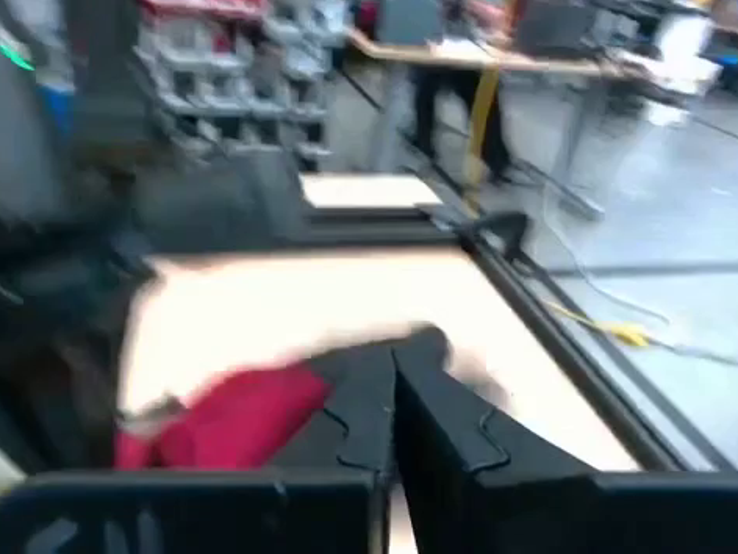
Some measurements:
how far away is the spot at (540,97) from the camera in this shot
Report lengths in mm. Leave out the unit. 4499
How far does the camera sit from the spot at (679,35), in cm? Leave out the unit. 459.7
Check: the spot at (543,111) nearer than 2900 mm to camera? nope
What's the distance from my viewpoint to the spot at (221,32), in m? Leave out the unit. 1.849
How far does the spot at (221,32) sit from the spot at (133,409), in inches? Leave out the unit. 73.0
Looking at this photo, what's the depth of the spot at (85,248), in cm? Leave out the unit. 13.4
